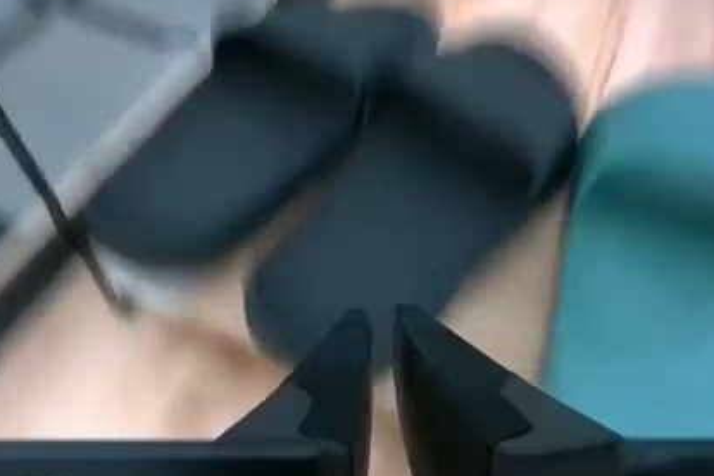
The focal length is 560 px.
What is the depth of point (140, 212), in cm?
23.9
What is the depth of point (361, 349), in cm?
8.5
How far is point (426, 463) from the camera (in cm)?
8.1
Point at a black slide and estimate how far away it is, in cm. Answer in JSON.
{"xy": [461, 159], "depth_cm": 26.4}
